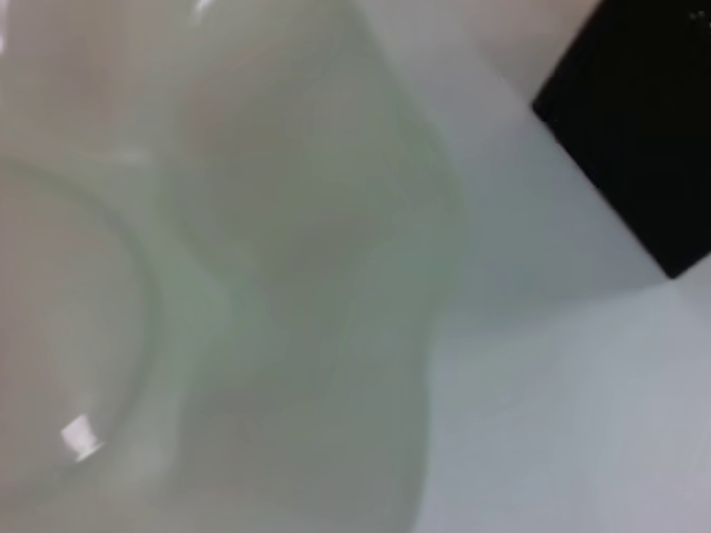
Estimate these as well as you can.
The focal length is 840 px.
### At what distance from the camera does the pen holder @ (710, 98) appear? [meters]
0.21

### Length of the straight line joining the point at (602, 425) and the pen holder @ (710, 98)? [meters]
0.09

### What's the distance to the point at (358, 425) from the camera position? [meters]
0.22

### Estimate depth: the point at (602, 425). [meters]
0.23

### Is the camera closer to the point at (285, 470) than to the point at (239, 131)? (yes/no)
Yes.

### How big is the depth gap between the point at (296, 100) and the point at (111, 461)? [meters]
0.05

### How far off is the point at (624, 478) from whoever took this picture? [meters]
0.23

### Could you tell me how far apart the point at (239, 131) and the point at (358, 425) really are? [meters]
0.09

